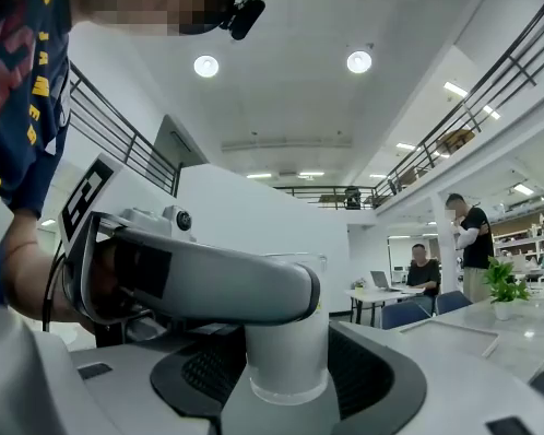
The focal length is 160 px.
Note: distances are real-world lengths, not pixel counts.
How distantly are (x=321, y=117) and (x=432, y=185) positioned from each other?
4.145 meters

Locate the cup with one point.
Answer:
[286,343]

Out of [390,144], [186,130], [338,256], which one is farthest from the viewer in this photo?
[390,144]

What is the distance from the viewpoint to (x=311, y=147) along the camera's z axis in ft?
21.295

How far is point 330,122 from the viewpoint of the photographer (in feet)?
17.824

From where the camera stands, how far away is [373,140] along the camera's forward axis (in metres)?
4.953

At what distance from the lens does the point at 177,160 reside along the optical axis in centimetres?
583.0

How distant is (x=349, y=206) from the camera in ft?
17.483

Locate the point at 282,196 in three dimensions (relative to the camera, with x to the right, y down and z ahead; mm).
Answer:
(222, -466, 3597)

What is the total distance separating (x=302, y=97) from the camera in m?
4.583

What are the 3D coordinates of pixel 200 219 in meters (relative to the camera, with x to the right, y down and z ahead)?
(-1.556, 0.012, 3.482)

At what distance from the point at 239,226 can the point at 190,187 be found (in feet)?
5.170

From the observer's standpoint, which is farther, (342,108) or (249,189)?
(342,108)

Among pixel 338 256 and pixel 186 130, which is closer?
pixel 338 256

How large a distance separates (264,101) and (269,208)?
364.2 cm

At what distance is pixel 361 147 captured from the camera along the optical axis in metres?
5.808

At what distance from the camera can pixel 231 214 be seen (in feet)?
11.390

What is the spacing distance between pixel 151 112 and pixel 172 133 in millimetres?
2221
